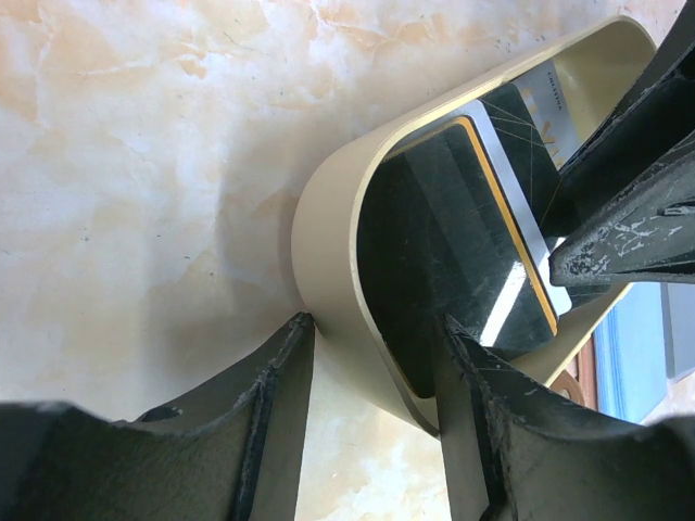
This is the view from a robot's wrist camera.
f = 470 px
| distance camera to pixel (646, 407) | 25.5 centimetres. |
| depth reading for pixel (649, 391) | 25.8 centimetres. |
| pixel (649, 391) to pixel (555, 111) dist | 17.0 centimetres. |
| deeper of pixel (646, 112) and pixel (555, 111) | Pixel (555, 111). |
| pixel (214, 270) camera distance | 14.1 centimetres. |
| pixel (431, 315) distance from viewpoint | 14.2 centimetres. |
| pixel (71, 85) camera depth | 12.1 centimetres. |
